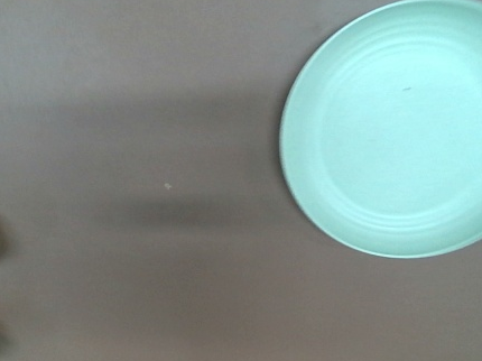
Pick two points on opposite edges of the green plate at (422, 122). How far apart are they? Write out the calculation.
True size ≈ 22.2 cm
Edges: (366, 15), (478, 239)
Apparent size = sqrt((478 - 366)^2 + (239 - 15)^2) = 250 px
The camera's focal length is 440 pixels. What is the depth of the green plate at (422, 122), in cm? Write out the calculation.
Depth = focal length * true size / apparent size = 440 * 22.2 / 250 = 39.1 cm
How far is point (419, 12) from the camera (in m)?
0.352
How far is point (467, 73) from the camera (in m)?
0.366
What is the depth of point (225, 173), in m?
0.447
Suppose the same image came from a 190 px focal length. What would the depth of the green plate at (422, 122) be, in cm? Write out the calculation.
Depth = focal length * true size / apparent size = 190 * 22.2 / 250 = 16.9 cm
